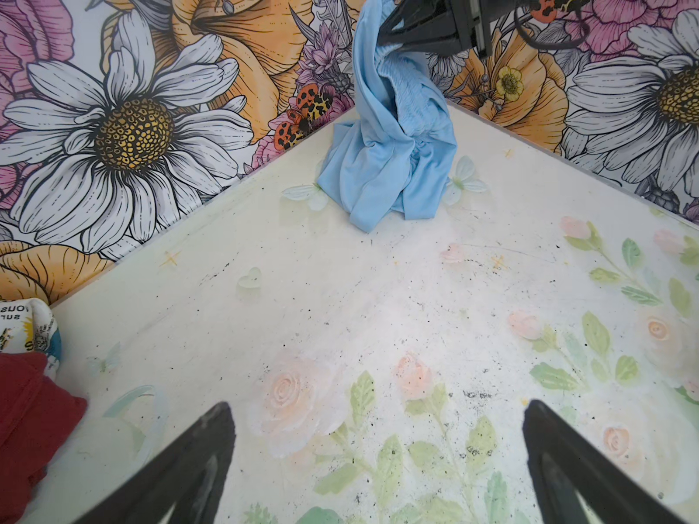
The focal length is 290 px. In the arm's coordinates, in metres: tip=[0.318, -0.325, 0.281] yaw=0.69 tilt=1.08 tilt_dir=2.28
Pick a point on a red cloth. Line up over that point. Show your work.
Red cloth: at (45, 413)
Going straight down, the gripper lands at: (388, 458)
Offset right in the image ≈ -0.347 m
Offset up in the image ≈ 0.039 m
Image right, in the arm's axes = (cos(yaw), sin(yaw)) = (cos(0.69), sin(0.69)) = (0.771, 0.637)
Image up, in the arm's axes = (-sin(yaw), cos(yaw)) = (-0.637, 0.771)
Move = offset right · image right + offset up · image up = -0.347 · (0.771, 0.637) + 0.039 · (-0.637, 0.771) = (-0.292, -0.191) m
Goal = tip + move = (0.318, -0.325) + (-0.292, -0.191) = (0.026, -0.516) m
Distance to move = √((-0.292)² + (-0.191)²) = 0.349 m
Lined up before the move (within 0.02 m)? 0.349 ≥ 0.02, so no
